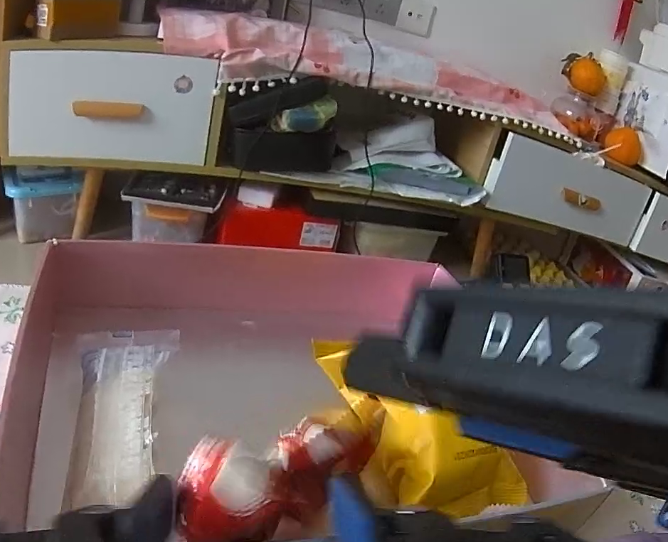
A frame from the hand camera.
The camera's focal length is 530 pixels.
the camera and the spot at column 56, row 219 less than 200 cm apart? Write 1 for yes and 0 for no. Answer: 1
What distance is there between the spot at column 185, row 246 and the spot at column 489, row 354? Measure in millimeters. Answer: 235 mm
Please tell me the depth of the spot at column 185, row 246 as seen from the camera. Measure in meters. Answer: 0.292 m
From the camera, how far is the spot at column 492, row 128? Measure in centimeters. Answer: 101.9 cm
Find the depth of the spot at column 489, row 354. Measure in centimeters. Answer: 8.6 cm
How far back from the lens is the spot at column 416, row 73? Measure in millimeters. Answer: 961 mm
